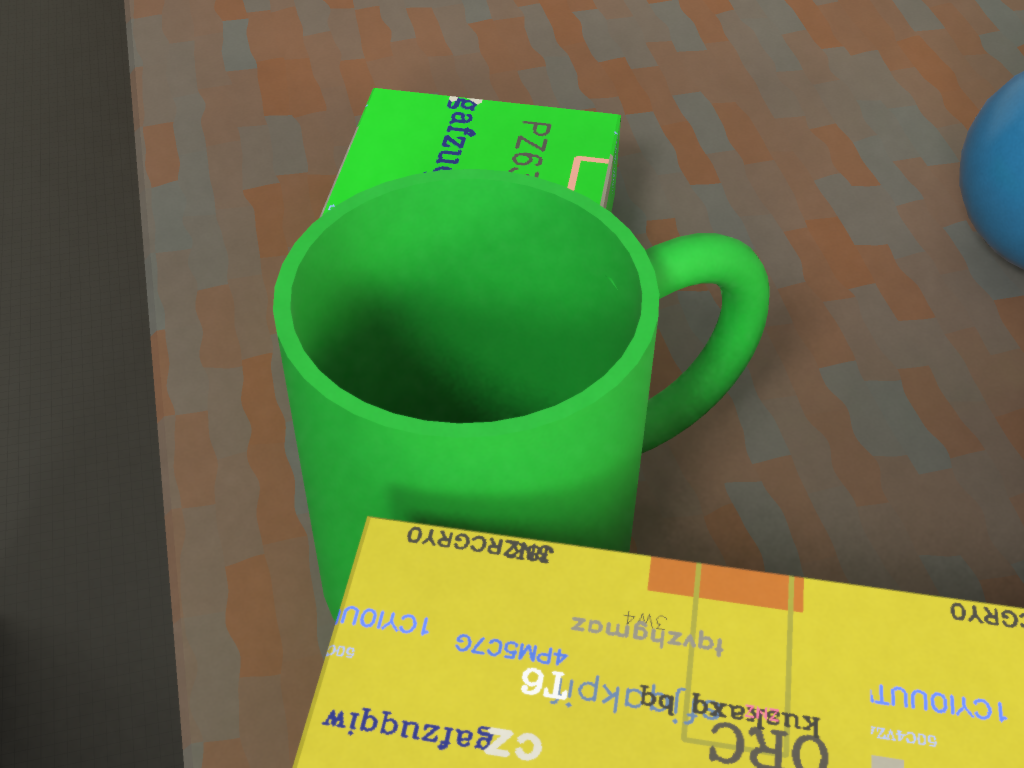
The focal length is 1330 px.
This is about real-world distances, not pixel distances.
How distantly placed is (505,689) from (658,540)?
0.111m

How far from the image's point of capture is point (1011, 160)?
0.324m

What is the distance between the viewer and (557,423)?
21.4 centimetres

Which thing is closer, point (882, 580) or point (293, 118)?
point (882, 580)

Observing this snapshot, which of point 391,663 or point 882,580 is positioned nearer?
point 391,663

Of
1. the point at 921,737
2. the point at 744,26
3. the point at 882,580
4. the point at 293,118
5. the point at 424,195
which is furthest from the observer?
the point at 744,26

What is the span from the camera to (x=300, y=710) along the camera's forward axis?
26.8cm

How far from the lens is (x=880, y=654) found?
195 millimetres

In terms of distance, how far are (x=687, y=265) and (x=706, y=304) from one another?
0.094 metres

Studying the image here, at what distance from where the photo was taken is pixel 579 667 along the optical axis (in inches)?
7.60

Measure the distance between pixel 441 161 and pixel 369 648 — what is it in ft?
0.573

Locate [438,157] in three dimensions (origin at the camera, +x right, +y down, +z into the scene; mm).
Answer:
(-19, -58, 342)

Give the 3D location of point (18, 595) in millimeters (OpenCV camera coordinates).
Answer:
(-497, 213, 1337)

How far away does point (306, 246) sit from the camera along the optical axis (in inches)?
9.50

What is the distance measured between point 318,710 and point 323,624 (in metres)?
0.094

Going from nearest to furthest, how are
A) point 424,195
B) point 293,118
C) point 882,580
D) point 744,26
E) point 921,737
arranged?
point 921,737 < point 424,195 < point 882,580 < point 293,118 < point 744,26

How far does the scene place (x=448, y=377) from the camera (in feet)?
0.969

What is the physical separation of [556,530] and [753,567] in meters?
0.073

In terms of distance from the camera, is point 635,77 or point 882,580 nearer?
point 882,580

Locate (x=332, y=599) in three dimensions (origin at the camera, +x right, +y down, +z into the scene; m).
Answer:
(-0.037, 0.045, 0.275)

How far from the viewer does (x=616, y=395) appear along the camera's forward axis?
0.221m

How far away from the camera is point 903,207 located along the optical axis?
0.374 metres
